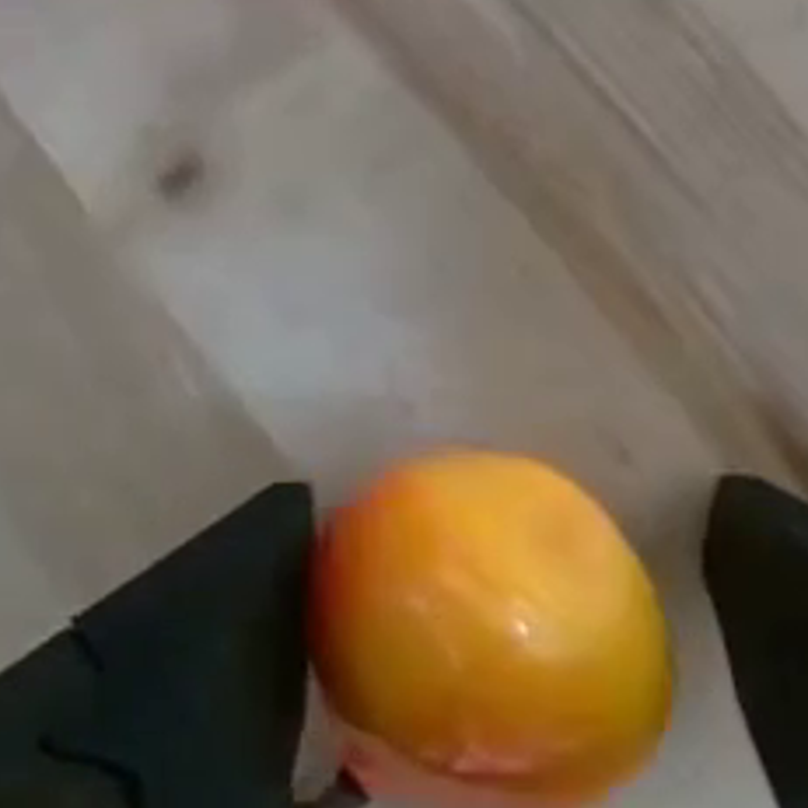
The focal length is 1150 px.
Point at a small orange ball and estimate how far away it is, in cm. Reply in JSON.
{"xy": [484, 603], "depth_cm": 9.0}
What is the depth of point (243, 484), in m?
0.113
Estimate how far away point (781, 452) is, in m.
0.108
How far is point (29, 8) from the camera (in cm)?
11.2
